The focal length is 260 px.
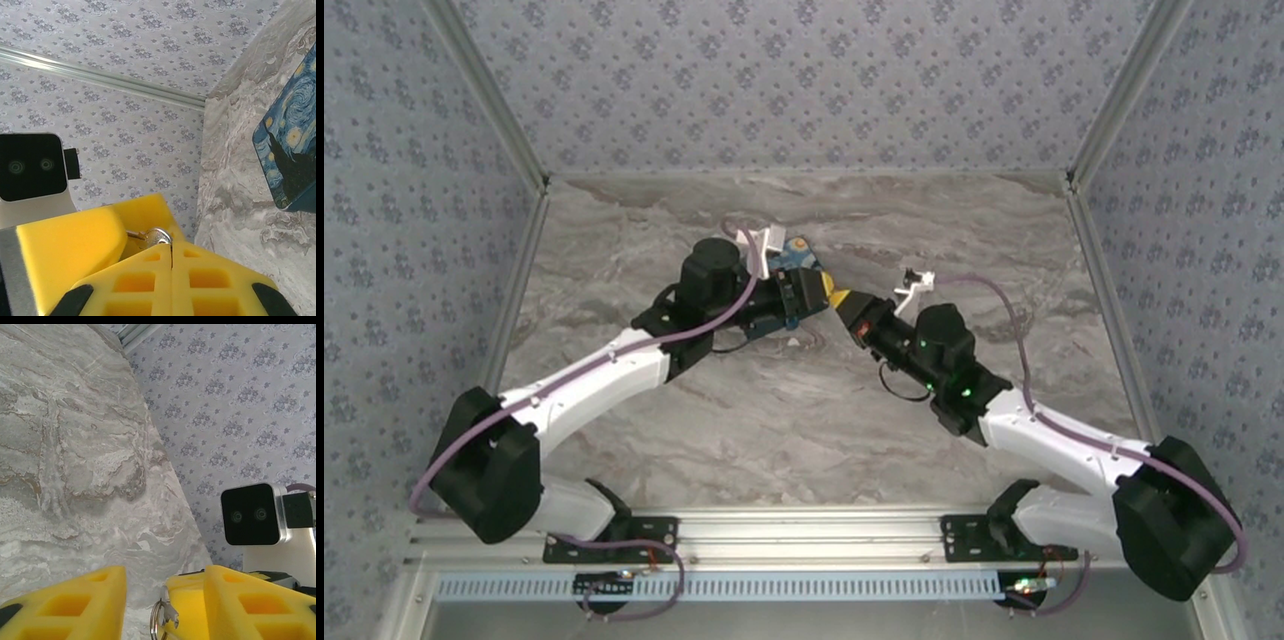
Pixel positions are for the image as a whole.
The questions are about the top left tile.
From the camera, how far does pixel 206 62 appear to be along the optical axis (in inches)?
27.90

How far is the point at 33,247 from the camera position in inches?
3.63

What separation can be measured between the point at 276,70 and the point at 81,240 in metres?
0.480

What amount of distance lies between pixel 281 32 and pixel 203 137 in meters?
0.370

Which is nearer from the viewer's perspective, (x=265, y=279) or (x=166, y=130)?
(x=265, y=279)

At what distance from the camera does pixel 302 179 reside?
0.245m

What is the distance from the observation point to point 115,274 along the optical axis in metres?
0.070

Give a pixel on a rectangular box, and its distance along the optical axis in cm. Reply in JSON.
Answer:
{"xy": [306, 132], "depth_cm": 25.2}

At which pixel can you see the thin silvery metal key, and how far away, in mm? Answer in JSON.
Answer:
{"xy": [154, 235], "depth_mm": 113}

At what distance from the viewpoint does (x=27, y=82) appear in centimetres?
77.8

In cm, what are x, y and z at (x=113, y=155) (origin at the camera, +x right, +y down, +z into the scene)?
(-13.2, -0.7, 77.5)

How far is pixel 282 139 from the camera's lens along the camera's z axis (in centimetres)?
28.8

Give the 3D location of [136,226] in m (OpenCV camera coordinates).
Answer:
(-0.010, 0.032, 0.121)

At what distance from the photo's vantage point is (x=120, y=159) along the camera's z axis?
0.777 meters

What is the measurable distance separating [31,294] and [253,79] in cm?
55.5

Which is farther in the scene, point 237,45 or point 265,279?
point 237,45

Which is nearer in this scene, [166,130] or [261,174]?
[261,174]

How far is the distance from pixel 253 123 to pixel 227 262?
0.475 meters

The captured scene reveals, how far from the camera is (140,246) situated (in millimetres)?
120
